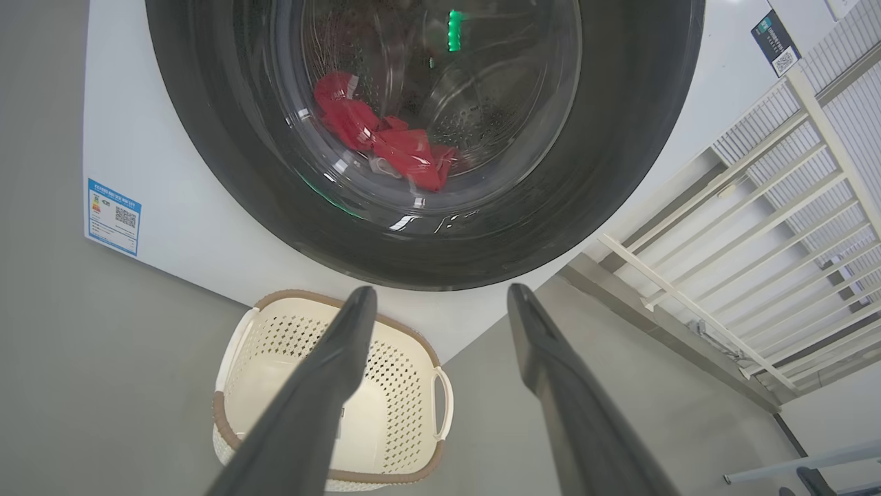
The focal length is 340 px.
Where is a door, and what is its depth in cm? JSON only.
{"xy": [227, 173], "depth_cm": 36.3}
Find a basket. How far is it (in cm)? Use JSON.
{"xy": [237, 344], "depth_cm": 38.2}
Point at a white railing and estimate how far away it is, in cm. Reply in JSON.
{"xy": [757, 241], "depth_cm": 126.8}
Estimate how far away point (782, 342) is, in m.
1.559
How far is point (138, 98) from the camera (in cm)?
35.3
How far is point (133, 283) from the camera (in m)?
0.488
